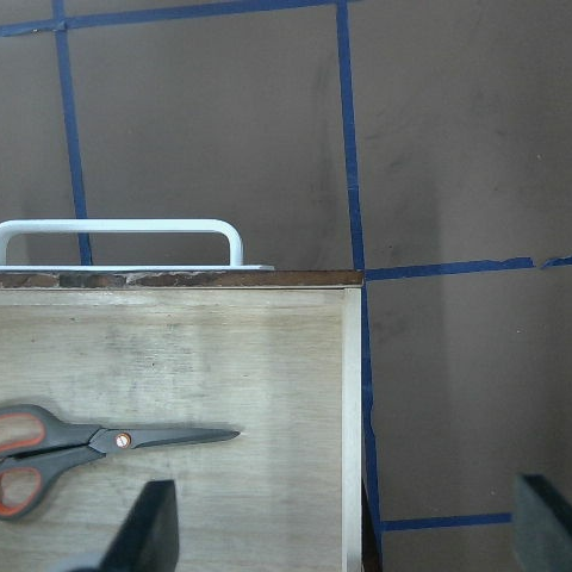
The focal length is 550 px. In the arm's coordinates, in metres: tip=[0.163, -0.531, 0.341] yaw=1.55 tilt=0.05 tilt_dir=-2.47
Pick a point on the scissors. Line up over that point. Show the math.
Scissors: pixel (39, 446)
Where the gripper would land: (328, 350)
Error right in the image ≈ -0.201 m
Error up in the image ≈ -0.062 m
Image right, in the arm's axes = (cos(yaw), sin(yaw)) = (cos(1.55), sin(1.55)) = (0.021, 1.000)
Image up, in the arm's axes = (-sin(yaw), cos(yaw)) = (-1.000, 0.021)
Move = error right × image right + error up × image up = -0.201 × (0.021, 1.000) + (-0.062) × (-1.000, 0.021) = (0.058, -0.202) m
Goal = tip + move = (0.163, -0.531) + (0.058, -0.202) = (0.221, -0.733) m
Length of the move = √(0.058² + (-0.202)²) = 0.210 m
Lined up already (within 0.02 m)? 0.210 ≥ 0.02, so no
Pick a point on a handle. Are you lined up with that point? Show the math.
Handle: pixel (5, 431)
Where the gripper would land: (328, 350)
Error right in the image ≈ -0.227 m
Error up in the image ≈ -0.053 m
Image right, in the arm's axes = (cos(yaw), sin(yaw)) = (cos(1.55), sin(1.55)) = (0.021, 1.000)
Image up, in the arm's axes = (-sin(yaw), cos(yaw)) = (-1.000, 0.021)
Move = error right × image right + error up × image up = -0.227 × (0.021, 1.000) + (-0.053) × (-1.000, 0.021) = (0.048, -0.228) m
Goal = tip + move = (0.163, -0.531) + (0.048, -0.228) = (0.211, -0.759) m
Length of the move = √(0.048² + (-0.228)²) = 0.233 m
Lined up (within 0.02 m)? 0.233 ≥ 0.02, so no
